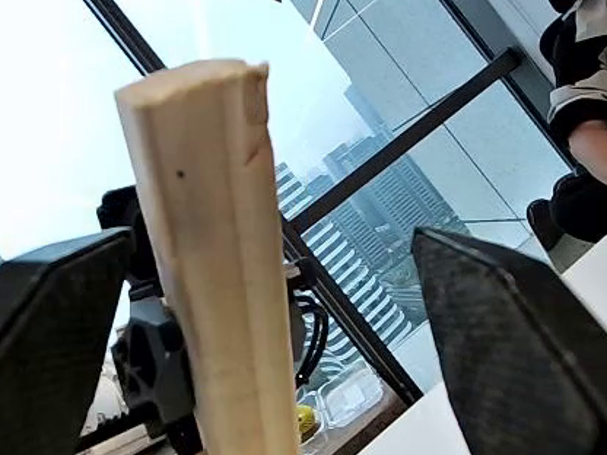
the spot at pixel [499, 374] camera range (mm): 70
the spot at pixel [168, 385] camera range (mm): 118
the spot at pixel [514, 430] camera range (mm): 68
the spot at pixel [248, 454] camera range (mm): 122
the spot at pixel [466, 304] camera range (mm): 78
